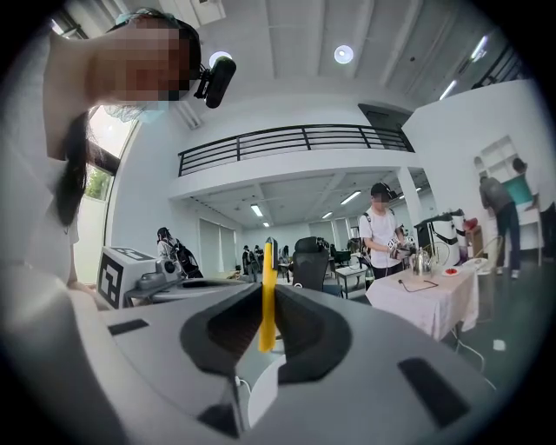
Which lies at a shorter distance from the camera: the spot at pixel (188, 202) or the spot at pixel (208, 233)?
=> The spot at pixel (188, 202).
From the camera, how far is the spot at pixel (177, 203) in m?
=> 2.65 metres.
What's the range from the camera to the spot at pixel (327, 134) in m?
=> 2.53 metres.
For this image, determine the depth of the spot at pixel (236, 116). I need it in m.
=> 2.76 metres.
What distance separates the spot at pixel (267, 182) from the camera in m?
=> 2.90 metres.
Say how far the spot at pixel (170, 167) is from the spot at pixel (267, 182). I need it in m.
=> 2.25 metres.
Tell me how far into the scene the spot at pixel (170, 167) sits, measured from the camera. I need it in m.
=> 2.39 metres.
